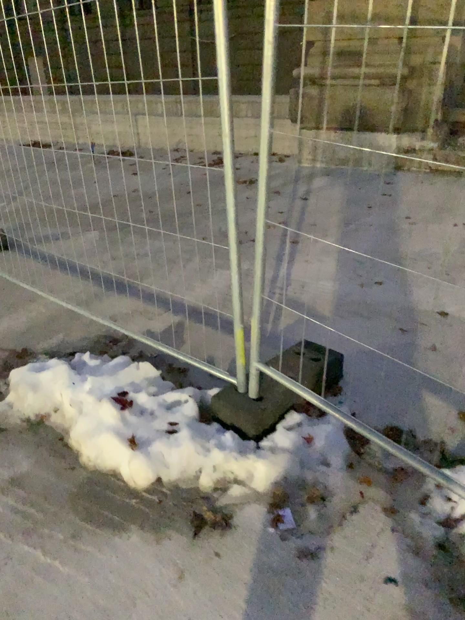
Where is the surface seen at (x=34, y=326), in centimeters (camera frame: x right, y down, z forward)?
(-121, 14, 312)

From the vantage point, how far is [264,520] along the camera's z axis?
5.64 ft

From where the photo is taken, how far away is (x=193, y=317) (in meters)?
3.08

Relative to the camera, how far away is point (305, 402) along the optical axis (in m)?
2.22

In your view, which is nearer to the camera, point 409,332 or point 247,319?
point 247,319

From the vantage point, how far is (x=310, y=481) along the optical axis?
1.85 meters

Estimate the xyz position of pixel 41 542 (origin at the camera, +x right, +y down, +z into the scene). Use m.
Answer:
(-0.63, 0.79, 1.68)

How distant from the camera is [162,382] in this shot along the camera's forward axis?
7.75ft

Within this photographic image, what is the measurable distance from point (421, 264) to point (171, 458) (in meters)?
2.53

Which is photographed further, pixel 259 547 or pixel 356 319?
pixel 356 319

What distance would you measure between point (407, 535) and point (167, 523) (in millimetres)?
784

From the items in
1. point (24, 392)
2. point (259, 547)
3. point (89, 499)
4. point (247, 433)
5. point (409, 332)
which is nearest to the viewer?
point (259, 547)

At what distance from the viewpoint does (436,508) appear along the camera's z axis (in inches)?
67.4

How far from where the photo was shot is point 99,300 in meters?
2.94

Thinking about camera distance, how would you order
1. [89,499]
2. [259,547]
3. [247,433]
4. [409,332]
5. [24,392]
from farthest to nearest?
[409,332] → [24,392] → [247,433] → [89,499] → [259,547]

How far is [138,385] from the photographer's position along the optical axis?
229cm

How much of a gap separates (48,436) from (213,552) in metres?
0.95

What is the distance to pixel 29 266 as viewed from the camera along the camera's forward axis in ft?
10.9

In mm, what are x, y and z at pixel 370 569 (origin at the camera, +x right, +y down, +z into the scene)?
(418, 799, 1537)

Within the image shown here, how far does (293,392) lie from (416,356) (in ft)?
3.17

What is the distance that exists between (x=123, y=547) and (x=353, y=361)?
1455 mm

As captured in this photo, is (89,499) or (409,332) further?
(409,332)

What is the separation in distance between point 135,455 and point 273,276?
204 centimetres
